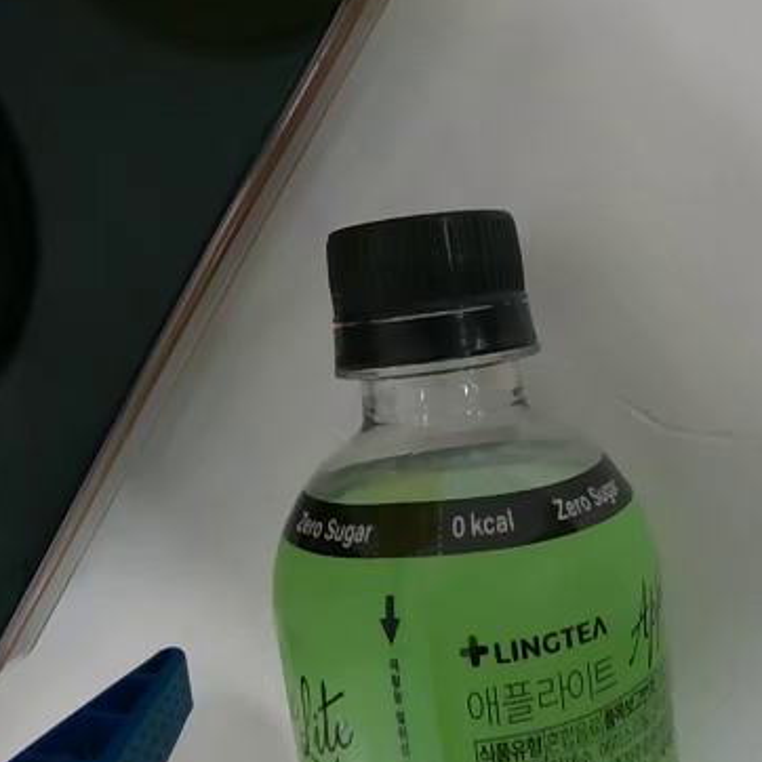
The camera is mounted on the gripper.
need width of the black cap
I'd say 2.8 centimetres.
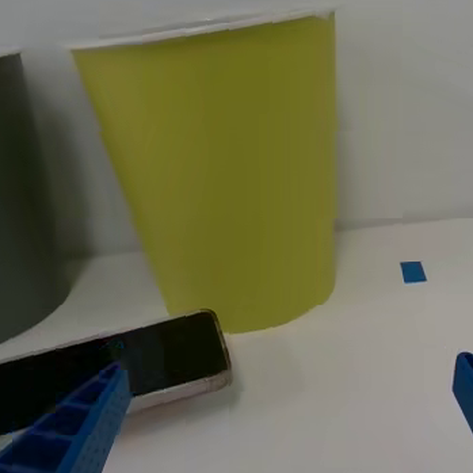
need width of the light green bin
I'd say 16.6 centimetres.
